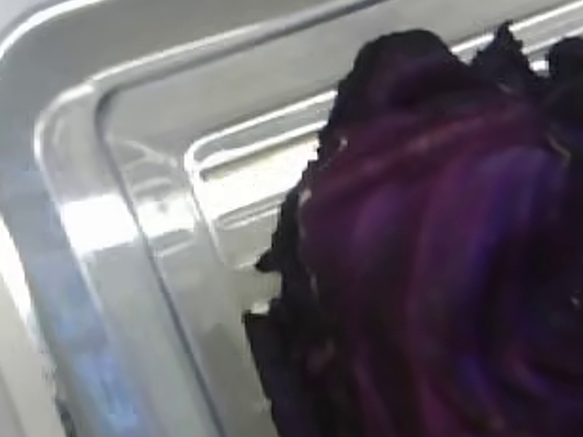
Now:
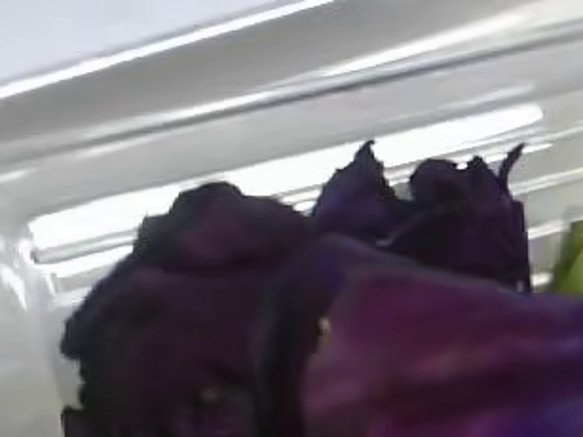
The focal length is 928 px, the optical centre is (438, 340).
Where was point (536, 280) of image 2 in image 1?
out of view
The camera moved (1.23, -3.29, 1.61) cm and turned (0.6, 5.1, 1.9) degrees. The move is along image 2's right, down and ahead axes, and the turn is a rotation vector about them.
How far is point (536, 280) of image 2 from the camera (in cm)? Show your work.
Same point in image 1: out of view, so can't triangulate
Depth ≈ 22.3 cm
